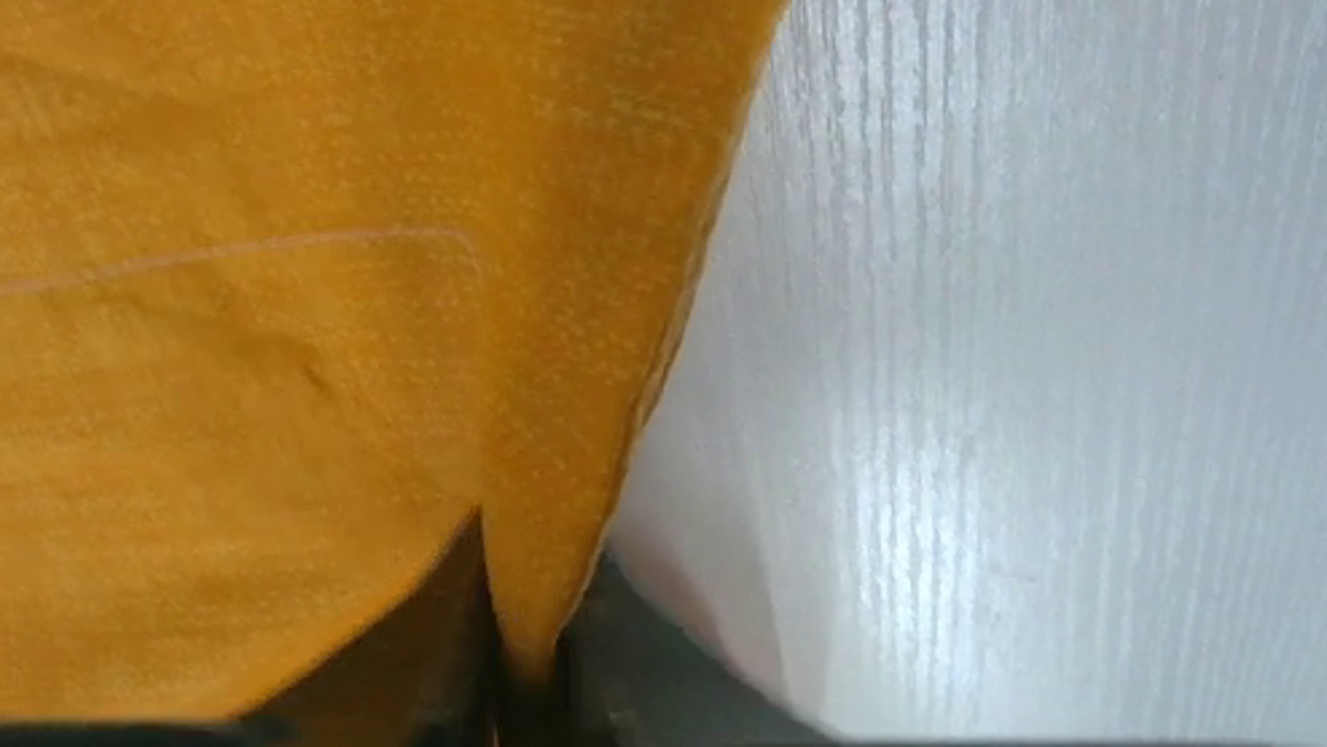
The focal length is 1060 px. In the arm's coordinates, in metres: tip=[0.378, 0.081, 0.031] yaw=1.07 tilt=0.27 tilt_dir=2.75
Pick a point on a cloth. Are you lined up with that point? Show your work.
Cloth: at (189, 232)
Spot straight below the gripper: (529, 517)
Error right in the image ~ -0.044 m
Error up in the image ~ 0.039 m
Image right, in the arm's axes = (cos(yaw), sin(yaw)) = (cos(1.07), sin(1.07)) = (0.480, 0.877)
Image up, in the arm's axes = (-sin(yaw), cos(yaw)) = (-0.877, 0.480)
Move = error right * image right + error up * image up = -0.044 * (0.480, 0.877) + 0.039 * (-0.877, 0.480) = (-0.055, -0.020) m
Target = tip + move = (0.378, 0.081) + (-0.055, -0.020) = (0.323, 0.061) m
Distance to move = sqrt((-0.055)**2 + (-0.020)**2) = 0.059 m
Lined up (within 0.02 m)? 0.059 >= 0.02, so no
